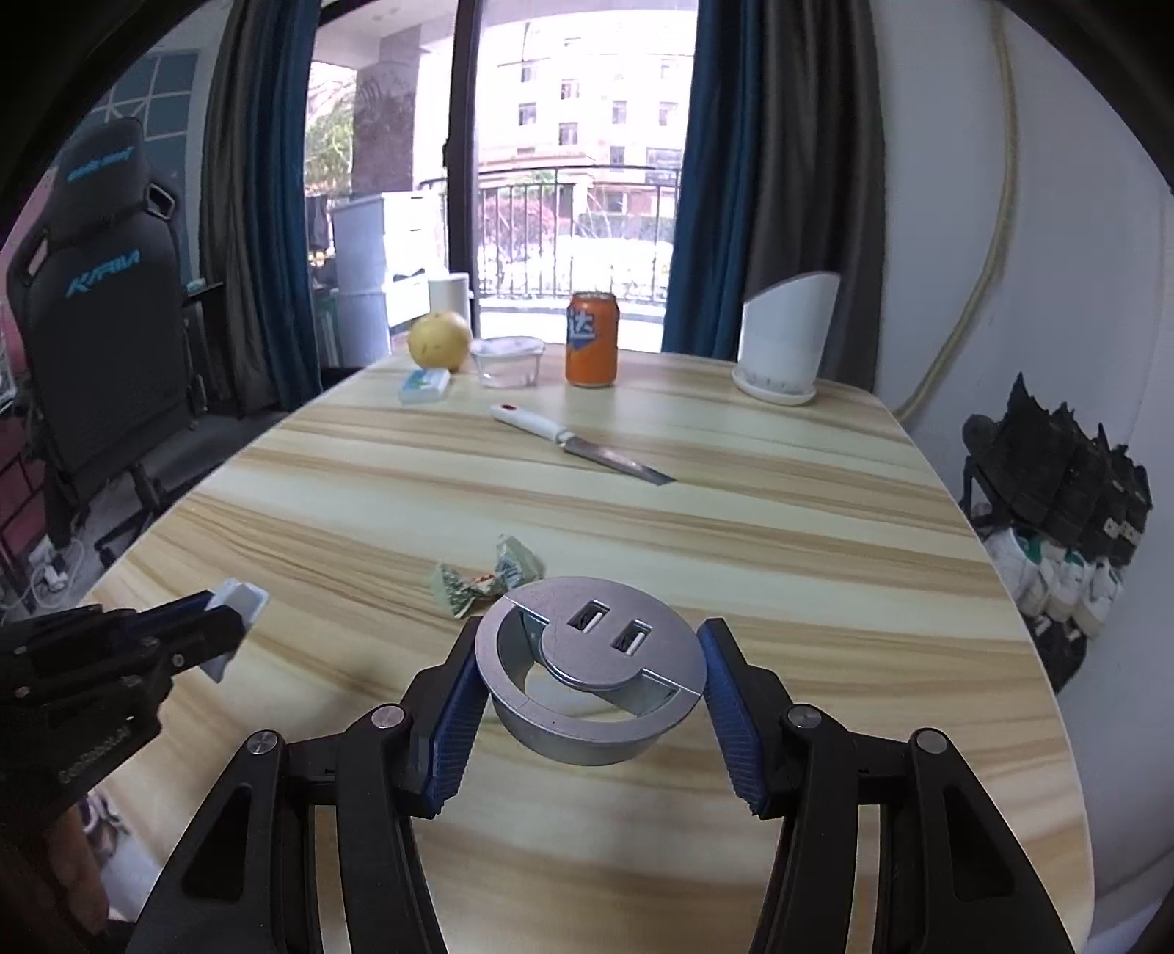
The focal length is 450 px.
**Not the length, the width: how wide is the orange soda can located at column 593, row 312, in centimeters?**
Approximately 5.7 centimeters

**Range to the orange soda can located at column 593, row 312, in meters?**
Approximately 0.473 meters

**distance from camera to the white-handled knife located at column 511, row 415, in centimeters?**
Approximately 43.6 centimeters

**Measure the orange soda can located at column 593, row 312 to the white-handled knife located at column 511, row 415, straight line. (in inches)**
Approximately 6.1 inches

